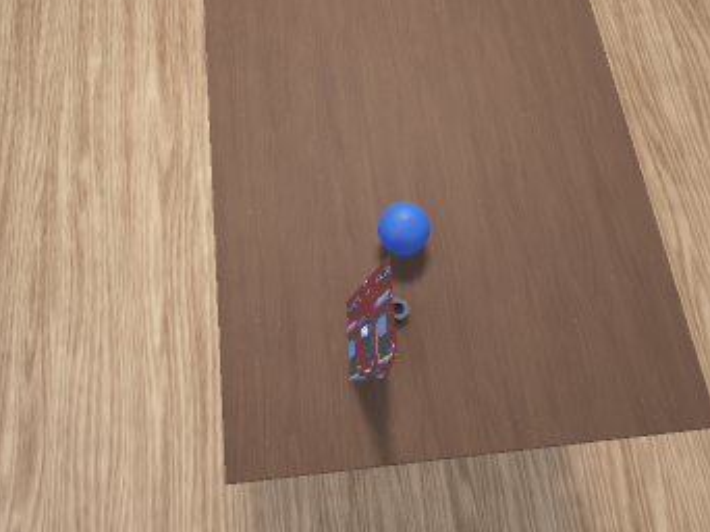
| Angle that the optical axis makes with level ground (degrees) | 70 |
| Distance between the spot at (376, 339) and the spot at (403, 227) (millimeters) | 159 |
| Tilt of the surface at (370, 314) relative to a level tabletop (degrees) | 74 |
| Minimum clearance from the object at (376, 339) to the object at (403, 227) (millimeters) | 56 |
